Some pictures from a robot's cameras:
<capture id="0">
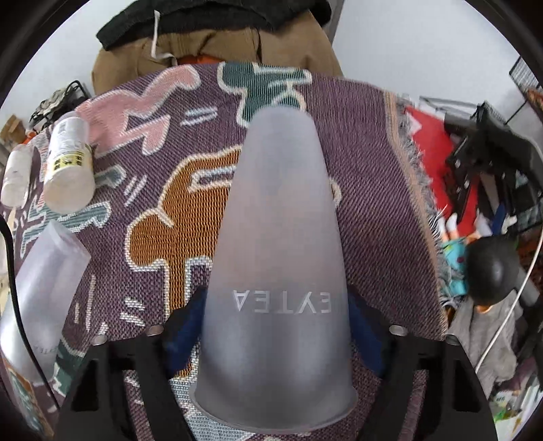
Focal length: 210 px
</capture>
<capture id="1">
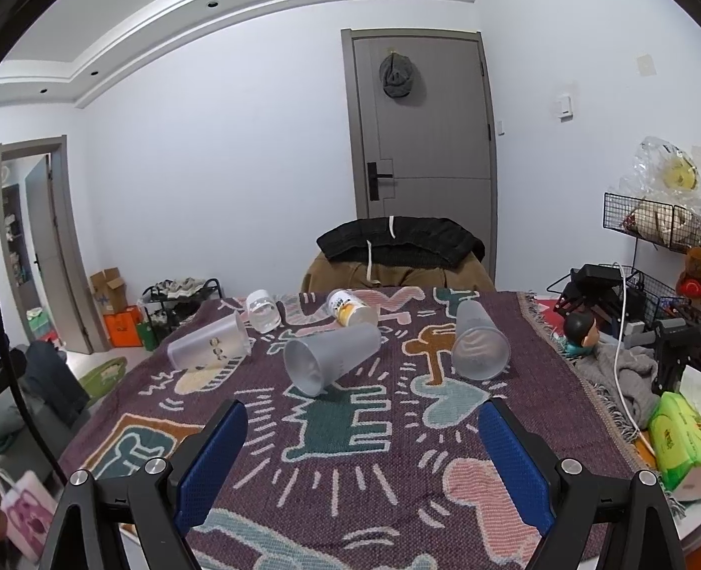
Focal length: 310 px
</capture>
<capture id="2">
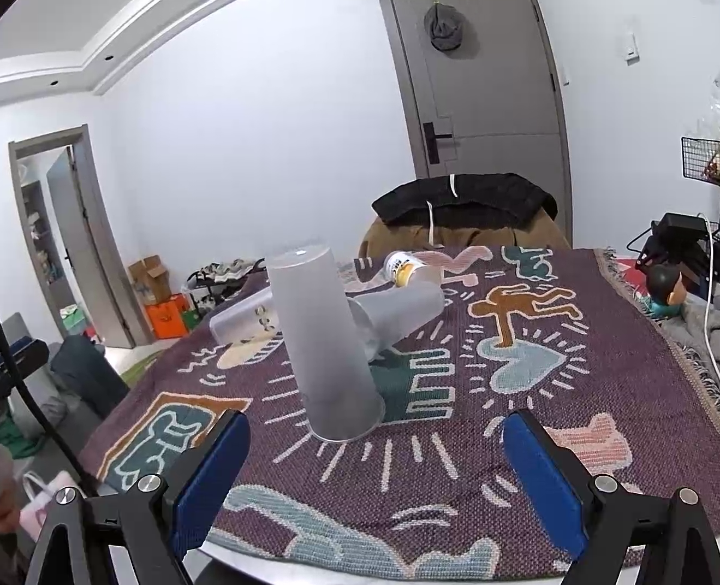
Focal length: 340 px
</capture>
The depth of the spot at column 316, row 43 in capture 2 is 156.1 cm.
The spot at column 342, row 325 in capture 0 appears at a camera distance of 8.3 cm.
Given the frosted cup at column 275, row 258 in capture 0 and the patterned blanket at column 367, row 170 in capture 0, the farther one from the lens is the patterned blanket.
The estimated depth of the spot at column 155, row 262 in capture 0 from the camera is 14.4 cm.
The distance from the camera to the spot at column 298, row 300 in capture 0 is 8.2 cm.
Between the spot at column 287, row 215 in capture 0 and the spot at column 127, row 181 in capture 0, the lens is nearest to the spot at column 287, row 215 in capture 0.
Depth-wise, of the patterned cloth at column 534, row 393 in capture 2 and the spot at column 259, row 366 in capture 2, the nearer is the patterned cloth at column 534, row 393 in capture 2.
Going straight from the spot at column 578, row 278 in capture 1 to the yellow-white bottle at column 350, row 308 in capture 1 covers 46.3 cm.
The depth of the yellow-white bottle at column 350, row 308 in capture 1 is 56.5 cm.
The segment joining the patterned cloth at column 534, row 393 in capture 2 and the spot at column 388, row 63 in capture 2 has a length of 185.6 cm.
